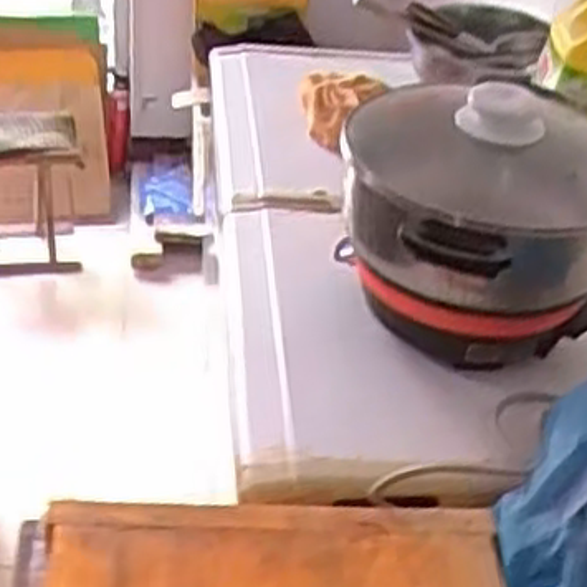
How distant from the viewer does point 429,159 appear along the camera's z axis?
122.4 cm

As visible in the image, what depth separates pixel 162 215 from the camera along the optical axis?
290.3 cm

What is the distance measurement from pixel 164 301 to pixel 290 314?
1.49 metres

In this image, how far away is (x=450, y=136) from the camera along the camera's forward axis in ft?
3.86

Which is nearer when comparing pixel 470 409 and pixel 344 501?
pixel 344 501

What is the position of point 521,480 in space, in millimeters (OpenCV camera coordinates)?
(192, 157, 941)

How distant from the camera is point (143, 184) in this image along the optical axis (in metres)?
2.91

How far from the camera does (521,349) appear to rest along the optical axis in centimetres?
110.9

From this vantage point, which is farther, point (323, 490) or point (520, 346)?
point (520, 346)

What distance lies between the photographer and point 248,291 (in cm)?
142.4

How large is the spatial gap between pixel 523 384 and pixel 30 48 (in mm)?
1851

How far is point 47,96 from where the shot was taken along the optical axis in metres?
2.57

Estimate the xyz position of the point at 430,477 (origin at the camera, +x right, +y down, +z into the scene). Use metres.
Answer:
(0.117, 0.156, 0.952)

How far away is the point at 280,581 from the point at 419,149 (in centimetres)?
51.2

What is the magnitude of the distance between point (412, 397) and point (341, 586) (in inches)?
12.45

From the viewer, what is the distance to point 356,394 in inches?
46.54

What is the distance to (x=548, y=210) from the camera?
1.32 m

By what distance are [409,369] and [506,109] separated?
0.27 metres

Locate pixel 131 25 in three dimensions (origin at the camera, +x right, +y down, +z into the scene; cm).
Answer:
(-38.9, -64.2, 277.5)

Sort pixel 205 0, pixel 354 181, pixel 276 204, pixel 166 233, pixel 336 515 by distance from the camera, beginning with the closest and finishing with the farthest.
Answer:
1. pixel 336 515
2. pixel 354 181
3. pixel 276 204
4. pixel 205 0
5. pixel 166 233

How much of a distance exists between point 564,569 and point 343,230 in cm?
49.0

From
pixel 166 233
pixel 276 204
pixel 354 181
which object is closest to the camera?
pixel 354 181

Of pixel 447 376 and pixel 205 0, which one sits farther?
pixel 205 0
